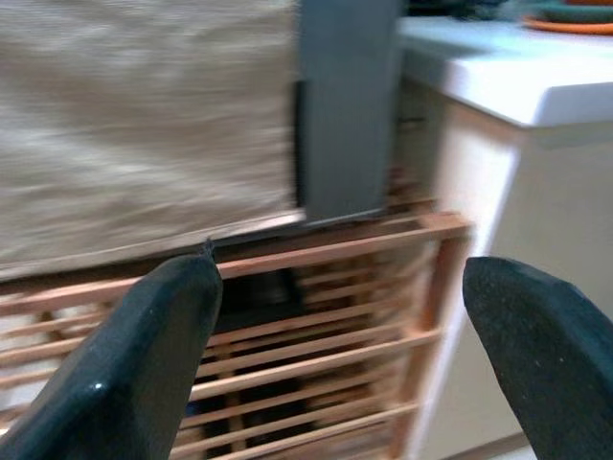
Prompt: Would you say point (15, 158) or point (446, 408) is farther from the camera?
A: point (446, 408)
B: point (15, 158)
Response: A: point (446, 408)

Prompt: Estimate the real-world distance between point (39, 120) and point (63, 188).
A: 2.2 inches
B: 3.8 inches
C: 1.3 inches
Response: A: 2.2 inches

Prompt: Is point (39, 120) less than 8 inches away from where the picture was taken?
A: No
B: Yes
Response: A: No

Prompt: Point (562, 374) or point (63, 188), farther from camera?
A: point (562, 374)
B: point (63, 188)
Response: B: point (63, 188)

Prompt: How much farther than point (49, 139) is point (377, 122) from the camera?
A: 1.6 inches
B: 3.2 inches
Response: B: 3.2 inches

